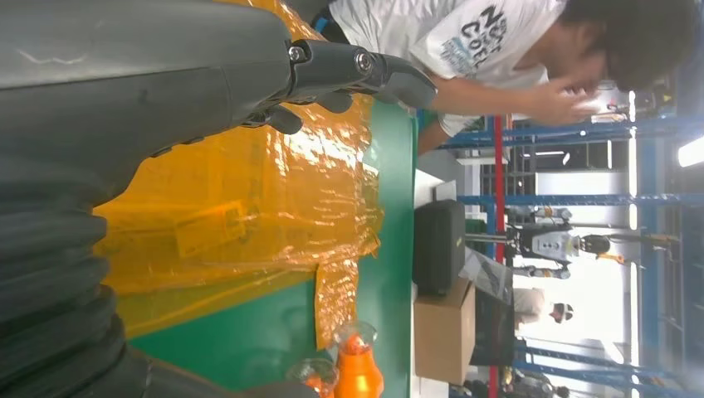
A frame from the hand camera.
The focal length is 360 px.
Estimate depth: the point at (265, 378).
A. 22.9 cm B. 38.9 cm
B
